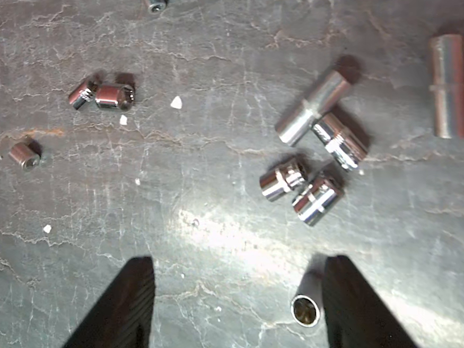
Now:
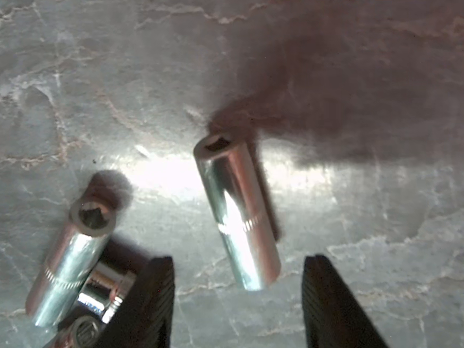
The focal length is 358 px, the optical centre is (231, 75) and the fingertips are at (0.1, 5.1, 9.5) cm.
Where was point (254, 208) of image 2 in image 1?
[461, 79]
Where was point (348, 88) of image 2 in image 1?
out of view
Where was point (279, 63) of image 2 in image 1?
out of view
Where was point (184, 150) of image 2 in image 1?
[411, 49]
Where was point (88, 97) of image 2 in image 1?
[356, 6]
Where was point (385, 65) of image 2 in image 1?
out of view
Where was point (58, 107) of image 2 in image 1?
[334, 10]
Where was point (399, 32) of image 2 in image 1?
out of view
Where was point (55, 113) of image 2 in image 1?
[331, 13]
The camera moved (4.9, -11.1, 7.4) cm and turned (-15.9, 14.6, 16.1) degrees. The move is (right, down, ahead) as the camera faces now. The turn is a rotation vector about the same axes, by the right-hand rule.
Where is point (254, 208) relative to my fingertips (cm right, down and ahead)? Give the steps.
Match in image 1: (461, 79)
Lens distortion: small
With the camera's turn undone = (461, 79) rotated by (15.9, -14.6, -16.1) degrees = (337, -65)
Shift in y = -65 - 208 = -273 px
Pixels from centre = -65 - 75 = -140 px
Depth = (focal length · move down - pixels from centre · move ahead) / shift = (358 · (-11.1) - (-140) · 7.4) / (-273) = (-3973.8 - (-1036)) / (-273) = -2937.8 / (-273) = 10.8 cm
Right of the camera ≈ 0.7 cm
Down from the camera ≈ 3.7 cm
From the fingertips = (right, down, depth) - fingertips = (0.7, 3.7, 10.8) - (0.1, 5.1, 9.5) = (0.6, -1.4, 1.3) cm
Between the fingers? no
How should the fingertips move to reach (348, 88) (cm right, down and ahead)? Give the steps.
Match in image 1: out of view, so can't triangulate
Depth ≈ 11.1 cm
Right of the camera = (x - centre x) · depth / focal length = (348 - 231) · 11.1 / 358 = 3.6 cm
Down from the camera = (y - centre y) · depth / focal length = (88 - 75) · 11.1 / 358 = 0.4 cm
From the fingertips = (right, down, depth) - fingertips = (3.6, 0.4, 11.1) - (0.1, 5.1, 9.5) = (3.5, -4.7, 1.6) cm
Between the fingers? no
